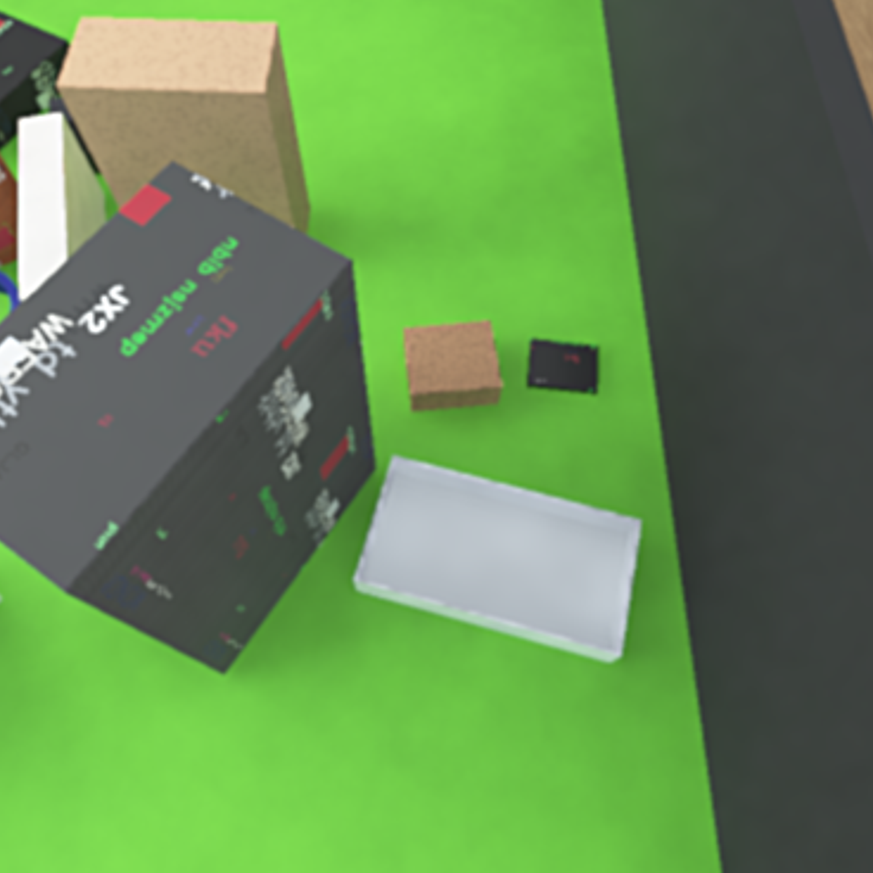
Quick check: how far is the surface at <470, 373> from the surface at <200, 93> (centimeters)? Approx. 25.2 centimeters.
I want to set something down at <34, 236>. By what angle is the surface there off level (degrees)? Approx. 0°.
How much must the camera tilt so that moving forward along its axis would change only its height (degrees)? Approx. 24°.
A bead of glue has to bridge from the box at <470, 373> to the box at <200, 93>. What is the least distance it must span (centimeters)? Approx. 11.2 centimeters.
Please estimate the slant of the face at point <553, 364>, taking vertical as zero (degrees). Approx. 90°.
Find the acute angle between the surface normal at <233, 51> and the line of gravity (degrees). Approx. 0°.
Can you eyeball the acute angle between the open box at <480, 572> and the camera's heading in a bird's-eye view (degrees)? Approx. 79°.
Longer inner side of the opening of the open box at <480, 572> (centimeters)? Approx. 16.6 centimeters.
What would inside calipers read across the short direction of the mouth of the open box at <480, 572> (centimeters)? Approx. 8.5 centimeters.
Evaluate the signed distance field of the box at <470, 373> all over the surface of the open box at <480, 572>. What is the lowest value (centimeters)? Approx. 4.8 centimeters.
